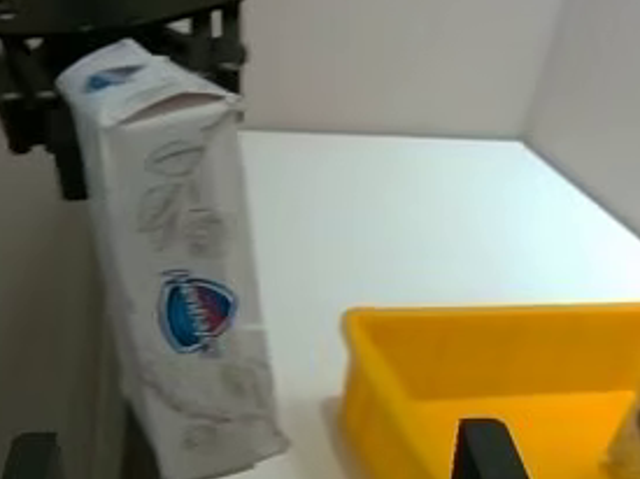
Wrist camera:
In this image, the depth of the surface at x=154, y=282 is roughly 21.6 cm.
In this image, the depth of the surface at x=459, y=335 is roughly 59.4 cm.
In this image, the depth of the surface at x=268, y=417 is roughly 23.6 cm.
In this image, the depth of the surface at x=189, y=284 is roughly 21.8 cm.
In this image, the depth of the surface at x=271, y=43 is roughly 99.4 cm.
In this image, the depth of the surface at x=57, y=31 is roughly 27.4 cm.
